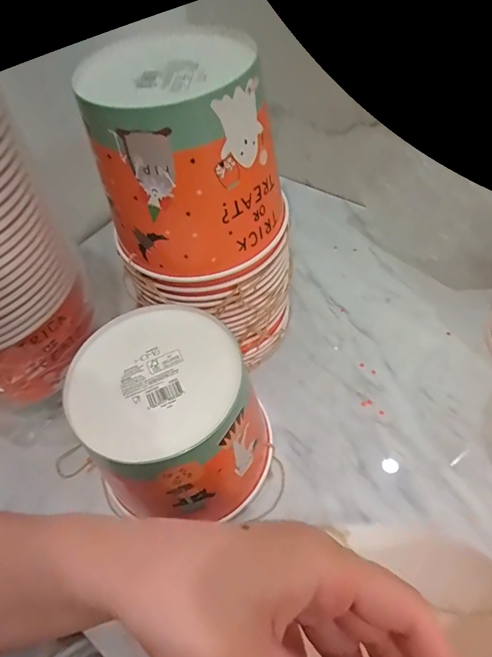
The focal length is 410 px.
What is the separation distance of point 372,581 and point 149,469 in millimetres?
155

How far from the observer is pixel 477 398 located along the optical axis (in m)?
0.429

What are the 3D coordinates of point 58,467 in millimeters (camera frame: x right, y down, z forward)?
(-191, 141, 422)

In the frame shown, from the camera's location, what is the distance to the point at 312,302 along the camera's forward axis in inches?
19.97

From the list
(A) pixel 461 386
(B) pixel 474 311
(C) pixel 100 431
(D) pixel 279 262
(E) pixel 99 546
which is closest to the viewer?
(E) pixel 99 546

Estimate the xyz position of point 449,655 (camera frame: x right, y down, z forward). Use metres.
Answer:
(0.079, 0.127, 0.162)

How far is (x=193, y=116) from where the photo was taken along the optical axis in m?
0.259

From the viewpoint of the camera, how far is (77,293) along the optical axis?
0.384 m

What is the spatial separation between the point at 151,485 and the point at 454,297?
0.408m

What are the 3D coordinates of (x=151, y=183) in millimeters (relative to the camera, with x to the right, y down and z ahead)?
(-64, -99, 282)

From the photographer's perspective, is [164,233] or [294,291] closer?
[164,233]

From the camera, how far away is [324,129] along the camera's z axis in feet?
1.836

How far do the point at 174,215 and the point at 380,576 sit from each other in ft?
0.817

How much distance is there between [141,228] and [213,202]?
0.060 m

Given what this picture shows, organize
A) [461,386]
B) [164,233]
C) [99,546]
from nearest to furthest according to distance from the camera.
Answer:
[99,546] < [164,233] < [461,386]

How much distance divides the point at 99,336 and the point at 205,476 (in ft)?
0.446

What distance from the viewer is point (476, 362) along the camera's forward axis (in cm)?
45.0

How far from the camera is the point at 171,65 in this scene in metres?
0.307

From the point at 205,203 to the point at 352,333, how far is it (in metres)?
0.261

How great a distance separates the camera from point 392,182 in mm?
515

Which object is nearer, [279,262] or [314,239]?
[279,262]

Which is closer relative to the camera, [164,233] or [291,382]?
[164,233]

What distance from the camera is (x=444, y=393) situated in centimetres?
43.6
